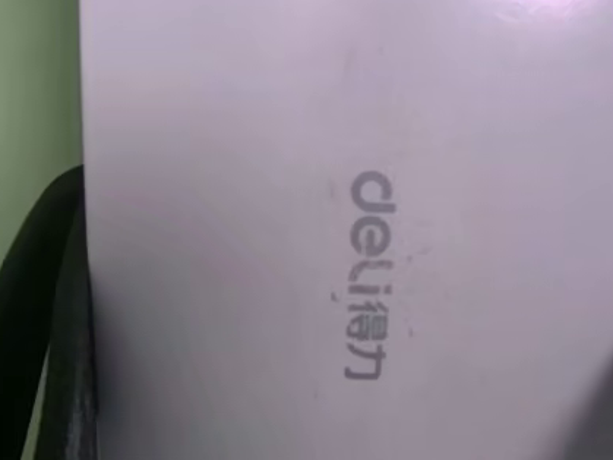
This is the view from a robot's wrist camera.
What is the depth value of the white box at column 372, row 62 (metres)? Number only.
0.109

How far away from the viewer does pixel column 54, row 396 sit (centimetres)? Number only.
9.3

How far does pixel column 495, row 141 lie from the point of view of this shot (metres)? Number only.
0.110

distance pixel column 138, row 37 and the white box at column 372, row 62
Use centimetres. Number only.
2.7

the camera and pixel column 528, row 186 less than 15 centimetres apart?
Yes.

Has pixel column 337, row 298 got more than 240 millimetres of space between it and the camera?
No.

